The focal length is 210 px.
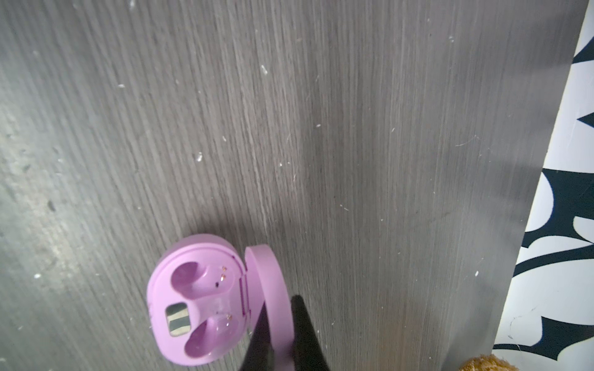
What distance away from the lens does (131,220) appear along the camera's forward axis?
3.84 inches

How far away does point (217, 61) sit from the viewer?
9.8cm

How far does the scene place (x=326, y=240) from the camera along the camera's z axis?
14.9 centimetres

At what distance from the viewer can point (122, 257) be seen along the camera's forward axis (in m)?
0.100

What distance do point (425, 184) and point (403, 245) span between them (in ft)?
0.177

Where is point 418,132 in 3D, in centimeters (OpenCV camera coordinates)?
(10.5, -4.0, 16.4)

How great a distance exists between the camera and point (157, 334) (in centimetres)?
8.7

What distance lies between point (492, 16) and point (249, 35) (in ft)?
0.686

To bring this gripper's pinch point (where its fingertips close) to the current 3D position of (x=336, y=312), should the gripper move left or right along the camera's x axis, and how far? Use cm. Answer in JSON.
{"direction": "right", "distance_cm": 4.0}

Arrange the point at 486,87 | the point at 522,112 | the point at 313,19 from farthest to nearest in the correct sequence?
1. the point at 522,112
2. the point at 486,87
3. the point at 313,19

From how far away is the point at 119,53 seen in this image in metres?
0.083

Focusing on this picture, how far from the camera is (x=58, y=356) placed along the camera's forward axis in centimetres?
9.8

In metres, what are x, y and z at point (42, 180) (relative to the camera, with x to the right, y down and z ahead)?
(-0.097, -0.003, 0.082)

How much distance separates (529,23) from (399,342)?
1.035ft

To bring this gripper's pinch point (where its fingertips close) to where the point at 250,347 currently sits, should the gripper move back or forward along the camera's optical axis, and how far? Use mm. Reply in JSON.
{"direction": "back", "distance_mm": 23}

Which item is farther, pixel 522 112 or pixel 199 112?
pixel 522 112

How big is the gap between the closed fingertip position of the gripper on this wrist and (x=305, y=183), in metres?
0.065

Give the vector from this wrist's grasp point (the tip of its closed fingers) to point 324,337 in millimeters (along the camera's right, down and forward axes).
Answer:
(31, 64, 75)

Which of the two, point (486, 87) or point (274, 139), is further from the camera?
point (486, 87)

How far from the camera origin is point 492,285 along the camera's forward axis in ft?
0.960

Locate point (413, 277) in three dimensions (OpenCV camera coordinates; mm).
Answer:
(126, 83, 205)

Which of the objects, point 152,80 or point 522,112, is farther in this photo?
point 522,112

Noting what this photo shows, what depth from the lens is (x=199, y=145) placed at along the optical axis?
0.102 metres

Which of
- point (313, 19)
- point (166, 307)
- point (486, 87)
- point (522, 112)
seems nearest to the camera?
point (166, 307)

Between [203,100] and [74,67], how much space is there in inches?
1.82

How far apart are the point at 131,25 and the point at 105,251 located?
92 mm

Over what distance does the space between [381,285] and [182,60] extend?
0.691 ft
